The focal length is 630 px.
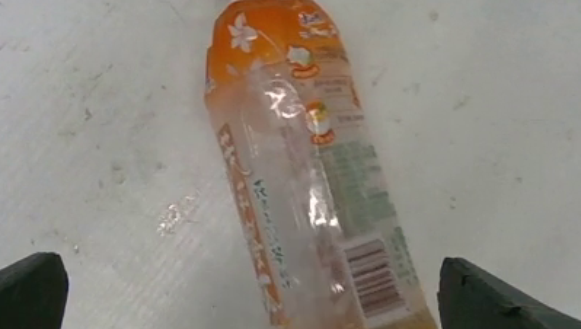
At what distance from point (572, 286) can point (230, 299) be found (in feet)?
0.526

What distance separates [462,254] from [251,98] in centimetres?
12.8

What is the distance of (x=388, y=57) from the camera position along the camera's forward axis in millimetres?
309

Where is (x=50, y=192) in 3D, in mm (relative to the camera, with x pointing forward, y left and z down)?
(293, 113, 13)

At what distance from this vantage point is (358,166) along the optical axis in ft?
0.812

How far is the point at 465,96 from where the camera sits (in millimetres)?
307

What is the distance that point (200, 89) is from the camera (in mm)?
303

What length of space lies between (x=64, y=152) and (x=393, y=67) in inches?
6.39

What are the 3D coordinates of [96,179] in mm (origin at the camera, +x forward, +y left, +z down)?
(295, 92, 7)

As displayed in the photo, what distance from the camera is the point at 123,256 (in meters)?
0.290

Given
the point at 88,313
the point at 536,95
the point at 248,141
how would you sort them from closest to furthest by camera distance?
1. the point at 248,141
2. the point at 88,313
3. the point at 536,95

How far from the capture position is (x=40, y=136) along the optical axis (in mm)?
297

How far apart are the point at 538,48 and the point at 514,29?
1.5 centimetres

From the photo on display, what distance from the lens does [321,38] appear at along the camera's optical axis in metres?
0.254

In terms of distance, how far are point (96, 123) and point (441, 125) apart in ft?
0.540

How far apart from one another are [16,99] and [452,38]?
8.34 inches

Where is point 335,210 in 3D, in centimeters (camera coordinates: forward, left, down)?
(23.8, -1.7, 1.8)

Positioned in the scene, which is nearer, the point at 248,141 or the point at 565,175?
the point at 248,141

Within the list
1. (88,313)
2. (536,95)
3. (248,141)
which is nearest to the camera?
(248,141)

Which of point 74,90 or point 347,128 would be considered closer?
point 347,128

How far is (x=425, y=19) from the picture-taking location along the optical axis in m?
0.312

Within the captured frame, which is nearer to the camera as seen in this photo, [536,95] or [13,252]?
[13,252]

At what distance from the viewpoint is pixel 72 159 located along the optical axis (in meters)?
0.296
